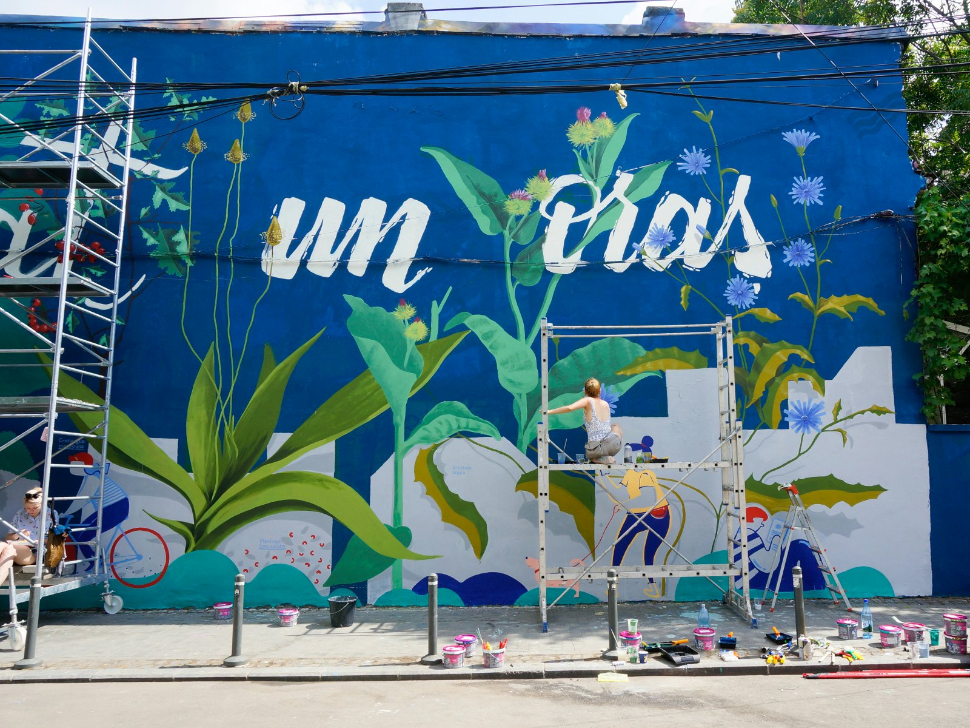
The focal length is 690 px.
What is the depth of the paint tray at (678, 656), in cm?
699.2
